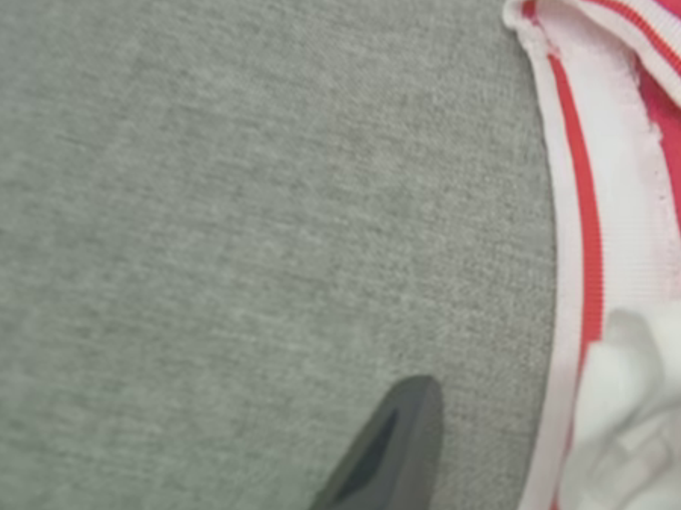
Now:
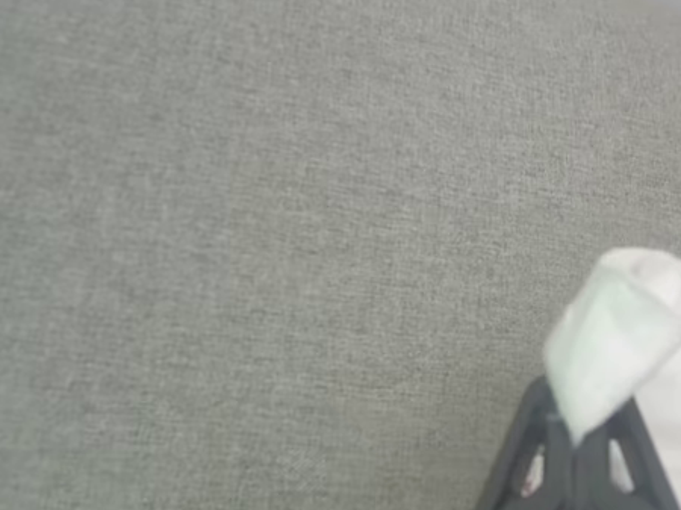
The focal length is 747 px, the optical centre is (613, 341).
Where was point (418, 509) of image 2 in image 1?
[394, 178]
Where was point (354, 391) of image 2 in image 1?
[325, 28]
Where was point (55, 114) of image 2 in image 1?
out of view
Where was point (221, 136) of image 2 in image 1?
out of view
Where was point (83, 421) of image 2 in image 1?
out of view
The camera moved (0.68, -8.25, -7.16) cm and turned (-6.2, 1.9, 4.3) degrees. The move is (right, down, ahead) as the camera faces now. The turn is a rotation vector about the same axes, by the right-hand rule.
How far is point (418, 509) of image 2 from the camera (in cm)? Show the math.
Match in image 1: (394, 178)
Lens distortion: small
Corrected for the turn = (394, 178) rotated by (6.2, -1.9, -4.3) degrees = (345, 107)
Shift in y = 107 - 509 = -402 px
Pixels from centre = 107 - 341 = -234 px
Depth = (focal length · move down - pixels from centre · move ahead) / shift = (747 · (-8.25) - (-234) · (-7.16)) / (-402) = (-6162.75 - 1675.44) / (-402) = -7838.19 / (-402) = 19.5 cm
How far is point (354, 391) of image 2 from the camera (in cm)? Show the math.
Match in image 1: (325, 28)
Lens distortion: small
Corrected for the turn = (325, 28) rotated by (6.2, -1.9, -4.3) degrees = (253, -52)
Shift in y = -52 - 391 = -443 px
Pixels from centre = -52 - 341 = -393 px
Depth = (focal length · move down - pixels from centre · move ahead) / shift = (747 · (-8.25) - (-393) · (-7.16)) / (-443) = (-6162.75 - 2813.88) / (-443) = -8976.63 / (-443) = 20.3 cm
